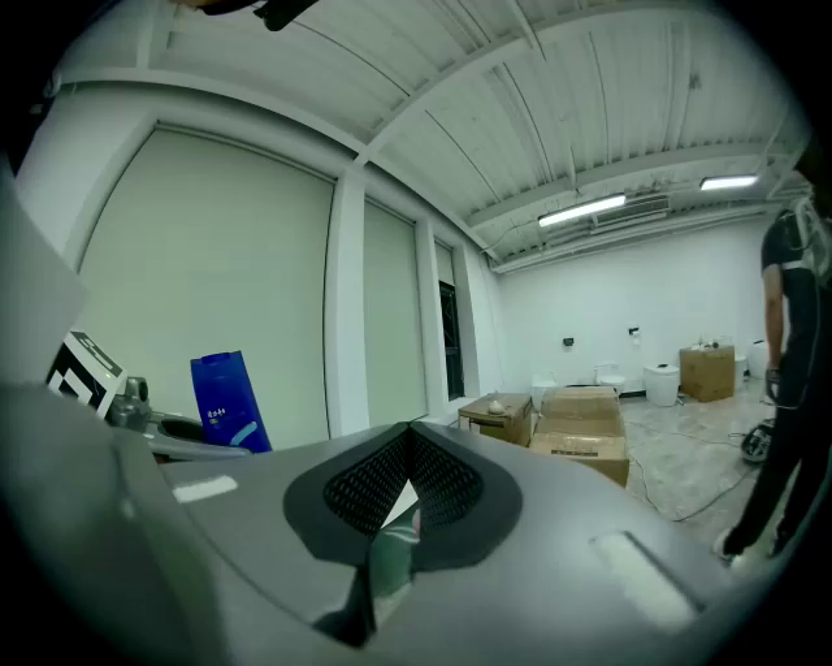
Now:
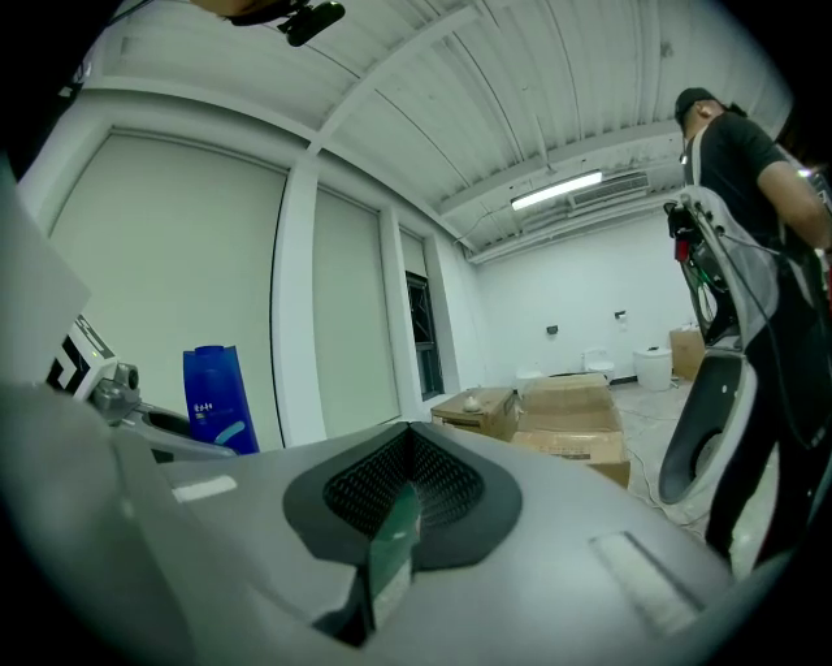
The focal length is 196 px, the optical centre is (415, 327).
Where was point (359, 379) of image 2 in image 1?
[395, 379]
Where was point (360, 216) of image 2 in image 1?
[398, 226]
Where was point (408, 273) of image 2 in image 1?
[440, 282]
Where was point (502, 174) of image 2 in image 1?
[532, 193]
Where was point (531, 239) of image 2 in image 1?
[553, 253]
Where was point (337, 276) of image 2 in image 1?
[379, 284]
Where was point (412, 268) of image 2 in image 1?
[442, 277]
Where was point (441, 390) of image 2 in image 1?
[462, 394]
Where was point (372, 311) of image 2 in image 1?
[408, 317]
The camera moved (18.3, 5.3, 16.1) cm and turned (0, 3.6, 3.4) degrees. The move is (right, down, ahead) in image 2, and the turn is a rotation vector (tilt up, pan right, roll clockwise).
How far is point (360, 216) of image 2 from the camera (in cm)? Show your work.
Same point in image 1: (398, 226)
Lens distortion: too large to triangulate
Estimated depth ≈ 176.3 cm
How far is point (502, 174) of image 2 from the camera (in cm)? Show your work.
Same point in image 1: (532, 193)
Lens distortion: too large to triangulate
Estimated depth ≈ 177.8 cm
